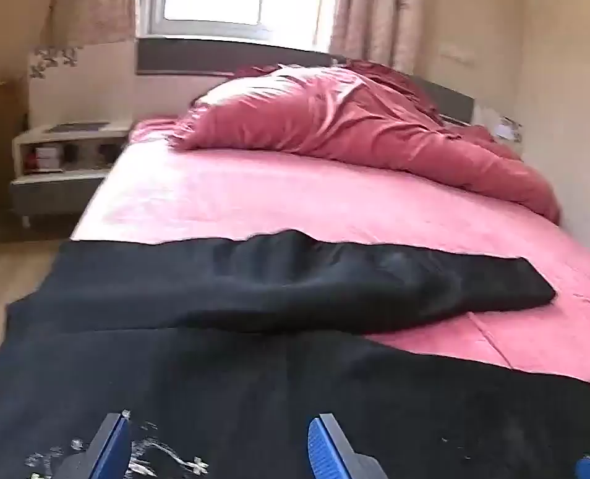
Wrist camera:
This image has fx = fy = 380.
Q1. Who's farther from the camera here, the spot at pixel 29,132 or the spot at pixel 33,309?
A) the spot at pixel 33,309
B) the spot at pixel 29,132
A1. B

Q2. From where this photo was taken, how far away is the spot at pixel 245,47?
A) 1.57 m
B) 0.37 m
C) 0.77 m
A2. A

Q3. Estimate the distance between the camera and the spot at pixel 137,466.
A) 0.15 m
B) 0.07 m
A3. A

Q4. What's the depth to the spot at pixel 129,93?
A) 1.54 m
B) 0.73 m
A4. A

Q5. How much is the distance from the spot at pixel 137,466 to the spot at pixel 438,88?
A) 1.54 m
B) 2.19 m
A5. B

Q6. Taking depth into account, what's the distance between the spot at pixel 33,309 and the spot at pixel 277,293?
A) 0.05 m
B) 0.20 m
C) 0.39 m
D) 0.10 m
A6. B

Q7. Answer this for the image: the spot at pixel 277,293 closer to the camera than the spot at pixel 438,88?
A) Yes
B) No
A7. A

